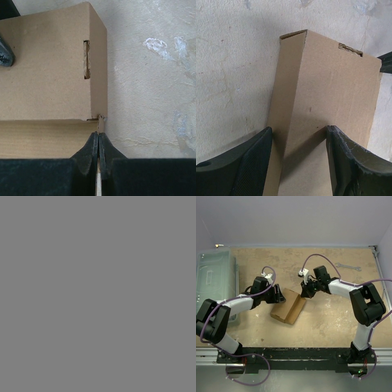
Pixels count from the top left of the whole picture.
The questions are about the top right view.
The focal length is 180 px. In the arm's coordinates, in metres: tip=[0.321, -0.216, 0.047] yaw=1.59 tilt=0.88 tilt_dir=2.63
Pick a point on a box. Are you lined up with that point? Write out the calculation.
Box: pixel (327, 90)
Where the gripper would land if lowered vertically: (301, 128)
Gap right in the image ≈ 0.015 m
Gap up in the image ≈ 0.033 m
Image right, in the arm's axes = (cos(yaw), sin(yaw)) = (cos(1.59), sin(1.59)) = (-0.019, 1.000)
Image up, in the arm's axes = (-sin(yaw), cos(yaw)) = (-1.000, -0.019)
Move = gap right × image right + gap up × image up = 0.015 × (-0.019, 1.000) + 0.033 × (-1.000, -0.019) = (-0.033, 0.014) m
Goal = tip + move = (0.321, -0.216) + (-0.033, 0.014) = (0.288, -0.202) m
Distance to move = √((-0.033)² + 0.014²) = 0.036 m
Lined up (within 0.02 m)? 0.036 ≥ 0.02, so no
